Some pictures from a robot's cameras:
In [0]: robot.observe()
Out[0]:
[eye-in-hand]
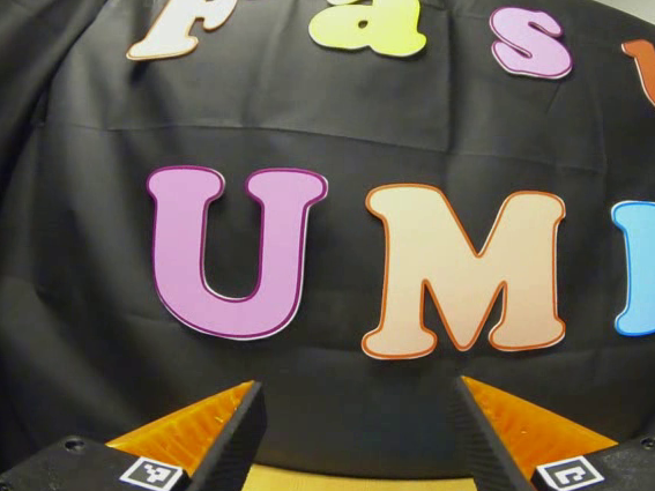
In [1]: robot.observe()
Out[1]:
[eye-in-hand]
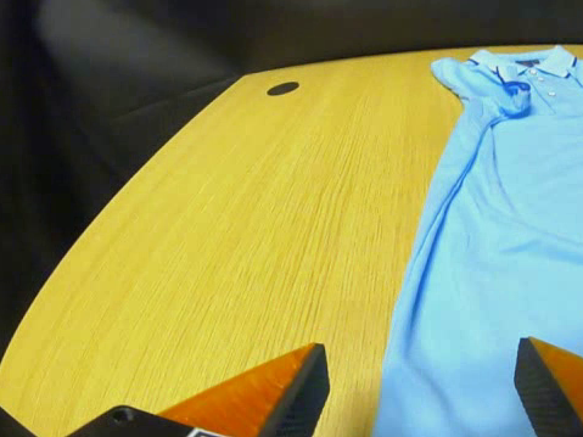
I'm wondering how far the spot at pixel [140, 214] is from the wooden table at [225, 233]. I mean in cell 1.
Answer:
126 millimetres
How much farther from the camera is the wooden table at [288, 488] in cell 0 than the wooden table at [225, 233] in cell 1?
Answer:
173 millimetres
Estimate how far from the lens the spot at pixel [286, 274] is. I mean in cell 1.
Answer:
265 millimetres
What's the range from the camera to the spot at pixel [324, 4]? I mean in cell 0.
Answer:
625 millimetres
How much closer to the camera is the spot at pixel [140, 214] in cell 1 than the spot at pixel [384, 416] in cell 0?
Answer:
126 millimetres
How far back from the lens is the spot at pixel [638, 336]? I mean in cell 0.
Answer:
451 millimetres
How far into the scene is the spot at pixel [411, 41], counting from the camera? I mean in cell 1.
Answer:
573 millimetres
